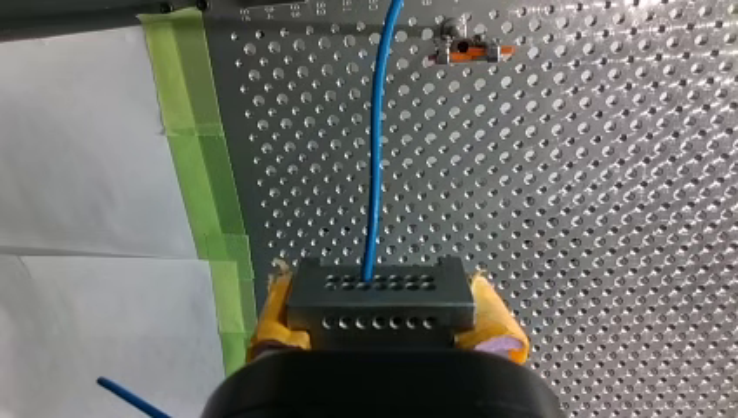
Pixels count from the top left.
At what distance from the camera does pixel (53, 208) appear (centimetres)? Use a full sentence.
Looking through the camera, pixel (53, 208) is about 50 centimetres away.
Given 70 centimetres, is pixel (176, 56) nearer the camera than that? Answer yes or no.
yes
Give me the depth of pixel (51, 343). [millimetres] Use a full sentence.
From where the picture was taken, pixel (51, 343) is about 571 millimetres away.
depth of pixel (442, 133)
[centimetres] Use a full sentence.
Pixel (442, 133) appears at a camera distance of 43 centimetres.
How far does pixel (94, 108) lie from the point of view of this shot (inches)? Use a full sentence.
Pixel (94, 108) lies at roughly 18 inches from the camera.
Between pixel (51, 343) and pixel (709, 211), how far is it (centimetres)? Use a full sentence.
distance from pixel (709, 211) to pixel (51, 343) is roughly 66 centimetres
